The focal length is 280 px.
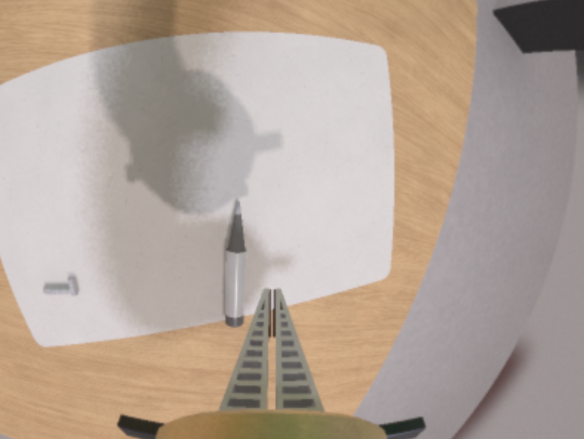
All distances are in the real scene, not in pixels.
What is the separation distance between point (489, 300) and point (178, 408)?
270.4 cm

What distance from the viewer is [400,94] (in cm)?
25.3

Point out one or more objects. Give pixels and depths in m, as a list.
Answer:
- hex key [64,289]: 0.172 m
- marker [234,273]: 0.215 m

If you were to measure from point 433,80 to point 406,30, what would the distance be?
0.212ft

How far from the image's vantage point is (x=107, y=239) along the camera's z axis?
187mm

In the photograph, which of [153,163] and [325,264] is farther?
[325,264]

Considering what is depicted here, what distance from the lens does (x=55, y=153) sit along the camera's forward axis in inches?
6.16

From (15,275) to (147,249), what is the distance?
13.9cm

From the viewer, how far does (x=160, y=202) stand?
198mm

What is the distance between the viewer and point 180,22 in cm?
17.0

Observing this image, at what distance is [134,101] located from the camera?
0.17 m

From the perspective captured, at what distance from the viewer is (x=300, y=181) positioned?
0.23 m

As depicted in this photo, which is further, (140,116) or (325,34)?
(325,34)

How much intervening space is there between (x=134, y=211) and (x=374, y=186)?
216 millimetres

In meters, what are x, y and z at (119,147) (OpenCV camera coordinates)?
(-0.129, -0.056, 0.177)

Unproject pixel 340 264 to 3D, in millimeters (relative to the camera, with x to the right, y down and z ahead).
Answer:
(48, 44, 270)

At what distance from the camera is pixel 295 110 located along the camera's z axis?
8.65 inches

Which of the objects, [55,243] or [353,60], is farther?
[353,60]
